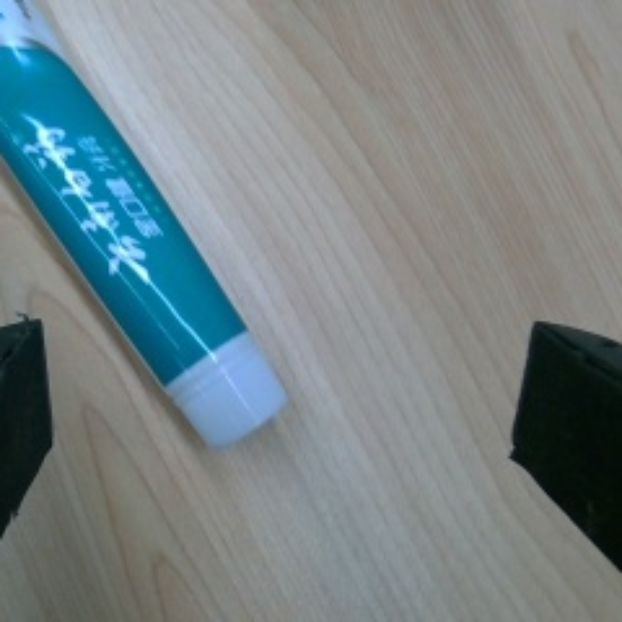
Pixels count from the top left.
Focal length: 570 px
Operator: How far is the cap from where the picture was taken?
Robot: 151 millimeters
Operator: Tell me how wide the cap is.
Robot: 26 millimeters
